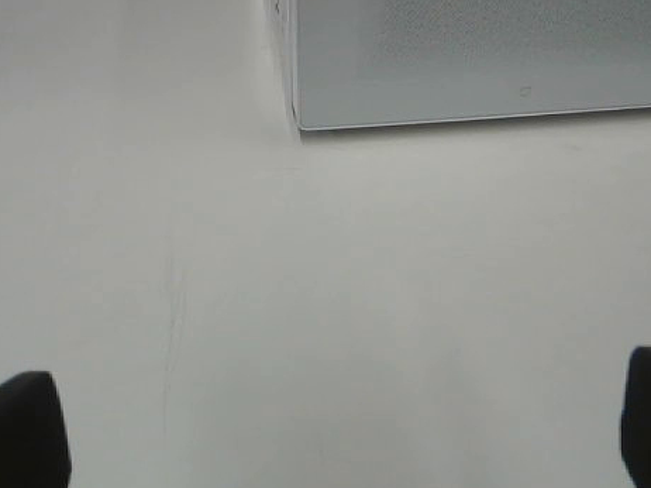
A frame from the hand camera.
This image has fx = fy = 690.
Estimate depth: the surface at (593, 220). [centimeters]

50

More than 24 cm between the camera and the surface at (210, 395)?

Yes

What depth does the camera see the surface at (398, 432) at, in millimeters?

391

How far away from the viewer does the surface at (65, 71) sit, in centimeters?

61

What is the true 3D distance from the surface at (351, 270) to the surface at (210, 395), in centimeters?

13

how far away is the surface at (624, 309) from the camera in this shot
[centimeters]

45

